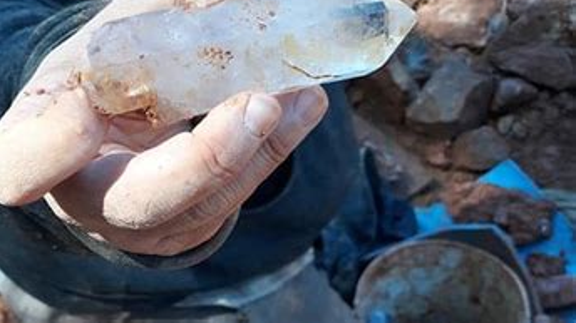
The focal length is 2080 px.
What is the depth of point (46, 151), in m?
1.201
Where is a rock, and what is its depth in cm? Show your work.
Position in the image: (501, 210)
Edges: (444, 194), (550, 225)
Apparent size = √((550 − 444)² + (225 − 194)²) = 110 px
Actual size ≈ 13.0 cm
Distance from the camera = focal length × actual size ÷ apparent size = 2080 × 13.0 ÷ 110 = 245.8 cm
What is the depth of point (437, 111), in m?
2.647
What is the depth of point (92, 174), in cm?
123.2
